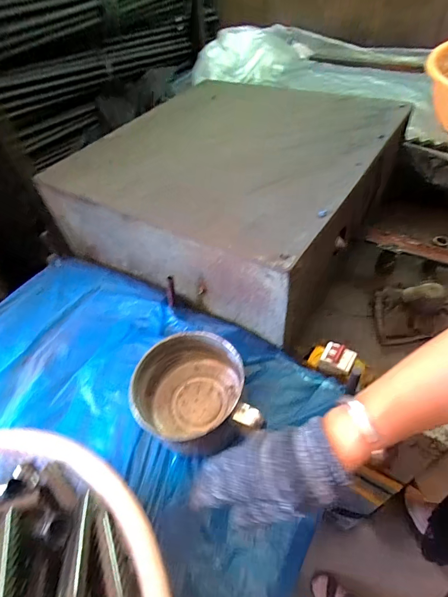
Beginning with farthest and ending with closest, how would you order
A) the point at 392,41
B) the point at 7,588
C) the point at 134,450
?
the point at 392,41 → the point at 134,450 → the point at 7,588

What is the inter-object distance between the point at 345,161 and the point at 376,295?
0.25 m

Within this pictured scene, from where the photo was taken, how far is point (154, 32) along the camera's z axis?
1.12 meters

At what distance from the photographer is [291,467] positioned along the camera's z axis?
0.29 metres

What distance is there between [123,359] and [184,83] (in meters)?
1.04

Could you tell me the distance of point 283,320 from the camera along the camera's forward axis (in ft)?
1.64

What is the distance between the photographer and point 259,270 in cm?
45.6

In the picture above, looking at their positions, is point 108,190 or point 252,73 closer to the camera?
point 108,190

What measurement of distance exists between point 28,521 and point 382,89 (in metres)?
1.26

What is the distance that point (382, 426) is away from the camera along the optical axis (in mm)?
289

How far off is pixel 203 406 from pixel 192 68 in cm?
114.1

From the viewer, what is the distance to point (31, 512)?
0.994 feet

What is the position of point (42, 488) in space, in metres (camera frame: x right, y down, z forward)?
(-0.172, 0.180, 0.327)

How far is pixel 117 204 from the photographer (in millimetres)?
556

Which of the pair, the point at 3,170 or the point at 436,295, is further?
the point at 3,170

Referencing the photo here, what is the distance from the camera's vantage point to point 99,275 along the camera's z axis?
65.5cm

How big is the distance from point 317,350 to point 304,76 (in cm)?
105.5

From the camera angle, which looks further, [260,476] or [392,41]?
[392,41]

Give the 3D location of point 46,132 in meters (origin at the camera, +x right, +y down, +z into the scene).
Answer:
(-0.532, -0.497, 1.033)

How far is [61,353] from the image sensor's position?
568 millimetres

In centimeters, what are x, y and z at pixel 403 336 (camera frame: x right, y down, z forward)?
(30.7, 6.4, 58.9)

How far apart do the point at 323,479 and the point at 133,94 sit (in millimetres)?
1164

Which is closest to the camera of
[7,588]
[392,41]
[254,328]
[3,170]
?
[7,588]
